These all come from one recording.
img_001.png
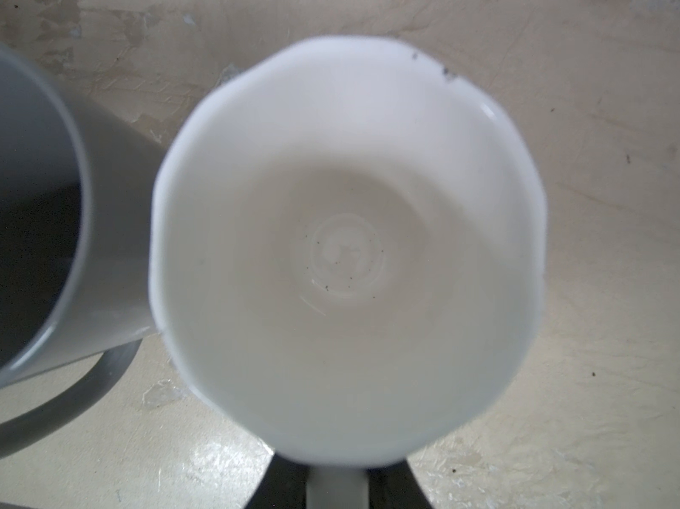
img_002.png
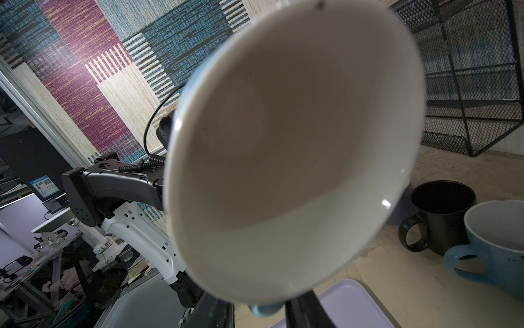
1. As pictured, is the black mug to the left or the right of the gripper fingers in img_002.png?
right
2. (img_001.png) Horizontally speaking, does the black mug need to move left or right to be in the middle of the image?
right
